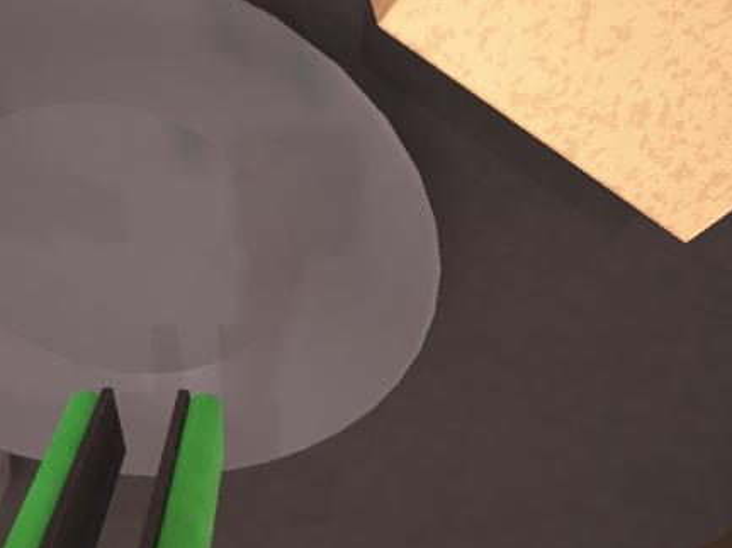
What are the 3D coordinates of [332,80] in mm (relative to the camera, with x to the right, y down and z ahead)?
(-7, -38, 114)

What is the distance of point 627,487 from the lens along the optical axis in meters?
0.271

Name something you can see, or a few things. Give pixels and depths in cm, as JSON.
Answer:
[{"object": "box", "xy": [637, 4], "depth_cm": 10.2}, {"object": "plate", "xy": [84, 199], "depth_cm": 14.5}]

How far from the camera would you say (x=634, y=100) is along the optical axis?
115 mm

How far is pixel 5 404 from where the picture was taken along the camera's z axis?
0.184m

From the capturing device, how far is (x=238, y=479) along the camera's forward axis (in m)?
0.250

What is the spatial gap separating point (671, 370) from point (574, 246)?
74 millimetres

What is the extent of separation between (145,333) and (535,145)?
12.7 cm

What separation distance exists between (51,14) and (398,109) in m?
0.078

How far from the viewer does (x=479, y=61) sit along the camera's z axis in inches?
4.18

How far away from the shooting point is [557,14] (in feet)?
0.334

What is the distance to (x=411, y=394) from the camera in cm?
21.7

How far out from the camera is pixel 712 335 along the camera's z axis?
206 millimetres

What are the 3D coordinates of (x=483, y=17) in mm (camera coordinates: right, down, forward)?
(20, -44, 101)
